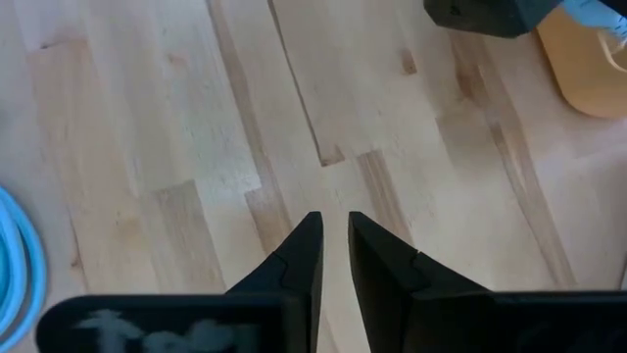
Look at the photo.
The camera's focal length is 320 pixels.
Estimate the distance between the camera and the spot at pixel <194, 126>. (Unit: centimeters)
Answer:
22.0
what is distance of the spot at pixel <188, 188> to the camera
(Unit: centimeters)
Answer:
21.6
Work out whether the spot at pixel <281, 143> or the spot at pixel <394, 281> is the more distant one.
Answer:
spot at pixel <281, 143>
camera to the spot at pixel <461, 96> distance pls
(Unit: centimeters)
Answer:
22.5
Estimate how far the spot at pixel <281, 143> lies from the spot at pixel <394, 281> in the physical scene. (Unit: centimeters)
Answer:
16.3
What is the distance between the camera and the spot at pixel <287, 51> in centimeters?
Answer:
22.6
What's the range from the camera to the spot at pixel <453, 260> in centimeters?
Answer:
21.4
